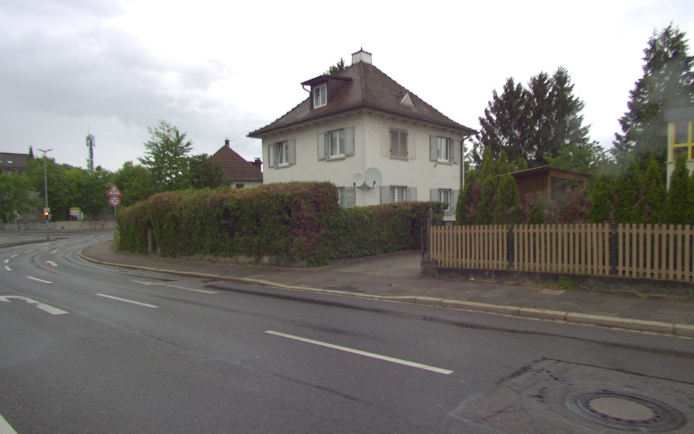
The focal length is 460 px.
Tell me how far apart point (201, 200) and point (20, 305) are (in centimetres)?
806

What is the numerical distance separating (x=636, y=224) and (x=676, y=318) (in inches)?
95.6

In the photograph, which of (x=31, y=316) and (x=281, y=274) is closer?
(x=31, y=316)

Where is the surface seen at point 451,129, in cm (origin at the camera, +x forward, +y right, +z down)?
(2391, 547, -446)

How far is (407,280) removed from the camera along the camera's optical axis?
35.8 feet

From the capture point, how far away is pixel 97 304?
9.58m

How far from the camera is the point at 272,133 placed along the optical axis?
24.7 m

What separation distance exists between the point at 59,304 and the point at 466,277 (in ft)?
29.0

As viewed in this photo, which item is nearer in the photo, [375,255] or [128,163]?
[375,255]

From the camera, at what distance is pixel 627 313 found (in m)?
6.67

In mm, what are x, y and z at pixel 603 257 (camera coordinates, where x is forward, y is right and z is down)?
(8638, 4900, 749)

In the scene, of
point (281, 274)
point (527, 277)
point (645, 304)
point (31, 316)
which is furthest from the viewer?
point (281, 274)

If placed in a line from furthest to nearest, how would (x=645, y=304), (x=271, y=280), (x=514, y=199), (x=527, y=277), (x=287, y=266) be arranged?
(x=287, y=266) > (x=271, y=280) > (x=514, y=199) > (x=527, y=277) > (x=645, y=304)

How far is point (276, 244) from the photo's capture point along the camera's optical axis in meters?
14.6

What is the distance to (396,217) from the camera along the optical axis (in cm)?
1702

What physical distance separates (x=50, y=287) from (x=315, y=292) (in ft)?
25.5

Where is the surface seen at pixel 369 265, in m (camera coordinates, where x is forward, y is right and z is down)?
(14.21, 0.71, 1.45)

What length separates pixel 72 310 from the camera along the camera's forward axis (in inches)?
354

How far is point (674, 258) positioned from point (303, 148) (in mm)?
18011

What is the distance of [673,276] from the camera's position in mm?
8201

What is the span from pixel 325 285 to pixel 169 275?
6.93 meters

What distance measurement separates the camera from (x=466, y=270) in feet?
34.2
